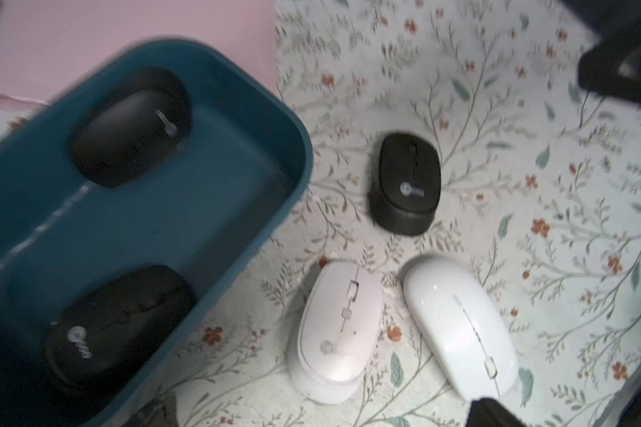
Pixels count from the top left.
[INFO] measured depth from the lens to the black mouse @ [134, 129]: 0.238 meters
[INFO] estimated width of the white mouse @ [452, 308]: 0.058 meters
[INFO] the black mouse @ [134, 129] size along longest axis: 0.098 meters
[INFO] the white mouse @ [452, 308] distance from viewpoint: 0.241 meters
